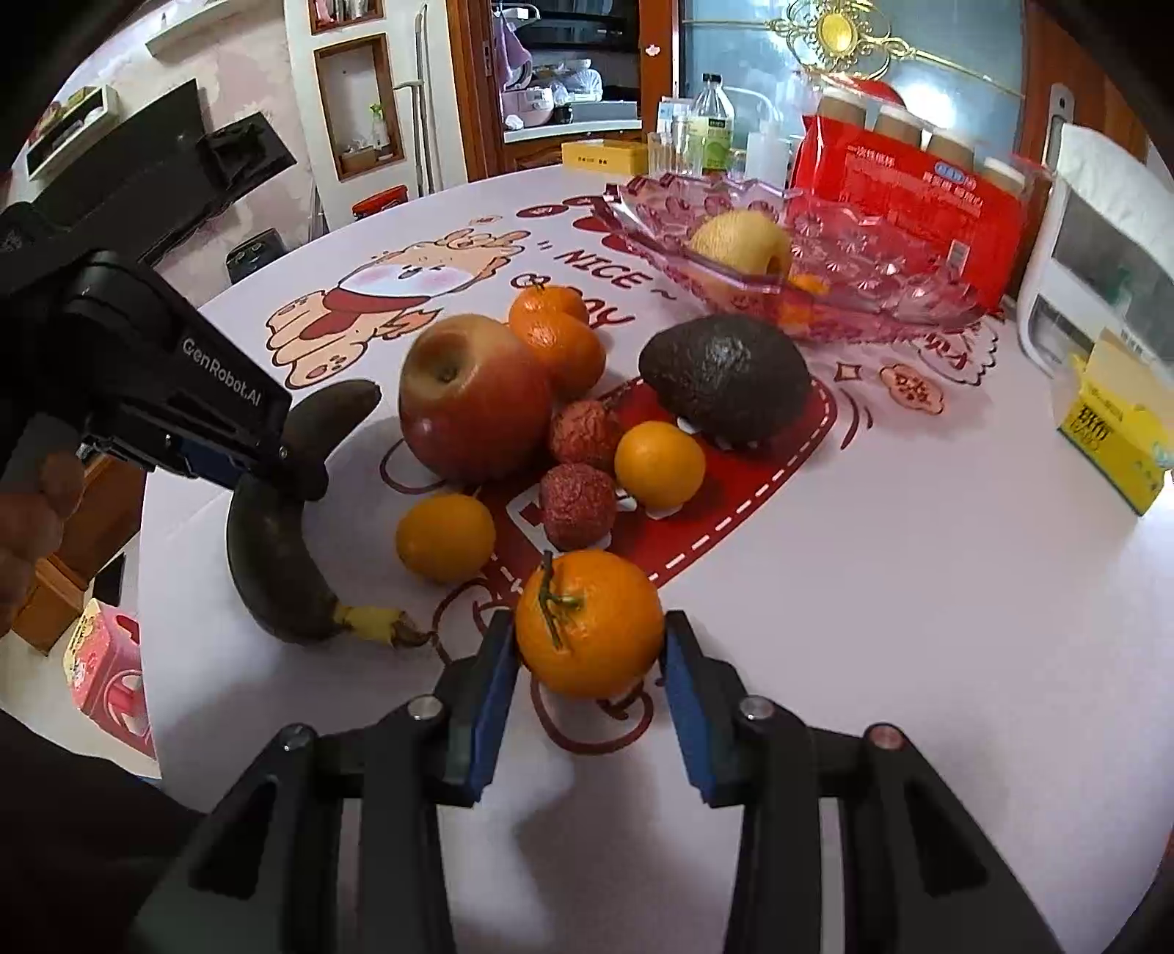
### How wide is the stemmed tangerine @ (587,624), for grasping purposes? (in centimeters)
4 cm.

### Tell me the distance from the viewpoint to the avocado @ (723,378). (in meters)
0.17 m.

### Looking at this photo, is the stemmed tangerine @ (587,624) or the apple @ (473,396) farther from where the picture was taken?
The apple.

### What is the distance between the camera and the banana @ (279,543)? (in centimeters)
14 cm.

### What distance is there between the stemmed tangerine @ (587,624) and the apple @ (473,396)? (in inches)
4 in.

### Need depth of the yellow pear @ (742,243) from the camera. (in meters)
0.22 m.

